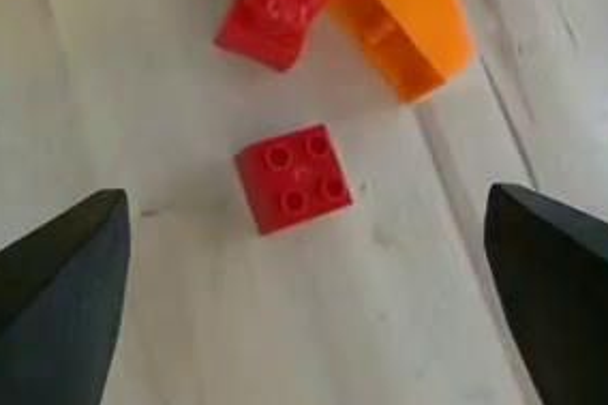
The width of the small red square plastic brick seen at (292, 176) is 1.4 in.
